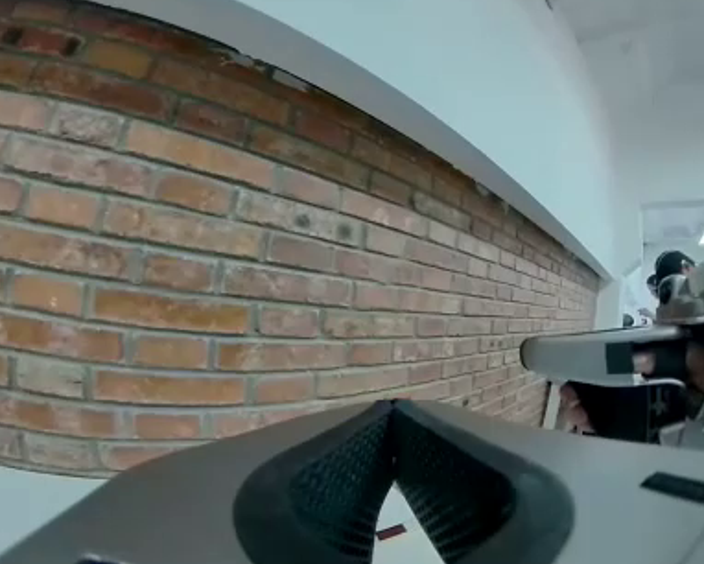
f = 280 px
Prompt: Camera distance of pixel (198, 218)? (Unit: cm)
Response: ~38.0 cm.

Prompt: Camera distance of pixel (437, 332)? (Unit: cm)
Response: ~67.6 cm.

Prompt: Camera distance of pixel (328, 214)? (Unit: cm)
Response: ~49.4 cm.

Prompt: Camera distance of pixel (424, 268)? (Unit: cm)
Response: ~63.6 cm.

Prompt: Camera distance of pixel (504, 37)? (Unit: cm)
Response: ~57.1 cm.

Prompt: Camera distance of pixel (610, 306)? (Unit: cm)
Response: ~176.0 cm.

